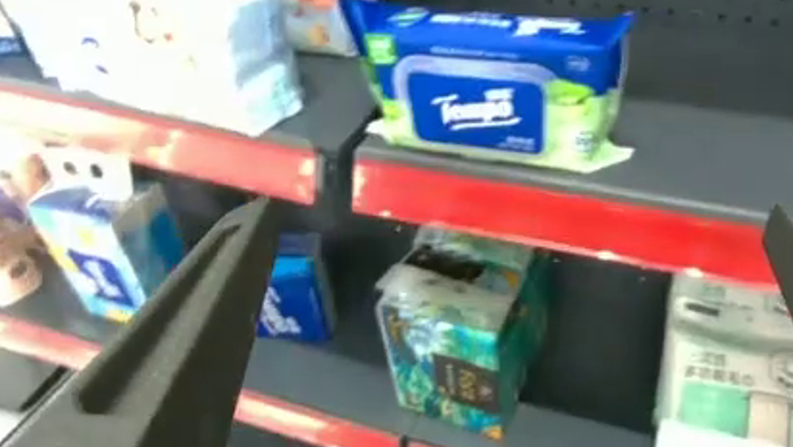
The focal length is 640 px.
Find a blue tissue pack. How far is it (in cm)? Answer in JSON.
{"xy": [497, 78], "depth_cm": 40.3}
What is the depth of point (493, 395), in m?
0.658
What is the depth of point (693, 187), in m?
0.423
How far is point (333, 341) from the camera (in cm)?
81.7
